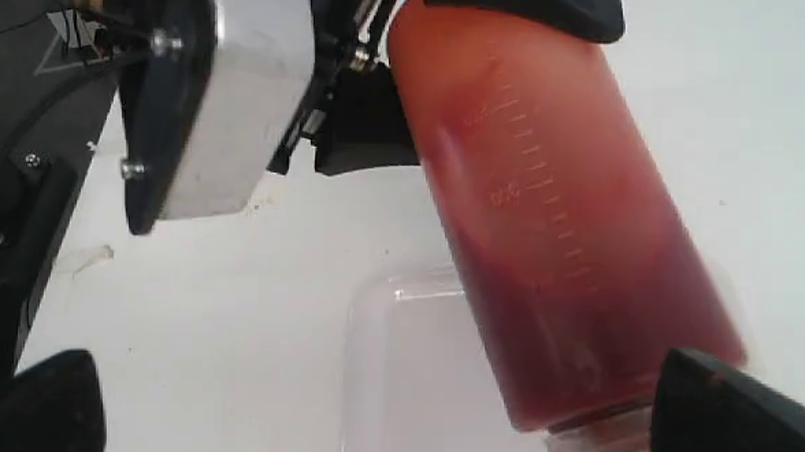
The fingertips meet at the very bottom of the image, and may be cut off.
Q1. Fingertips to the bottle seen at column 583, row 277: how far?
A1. 5.7 centimetres

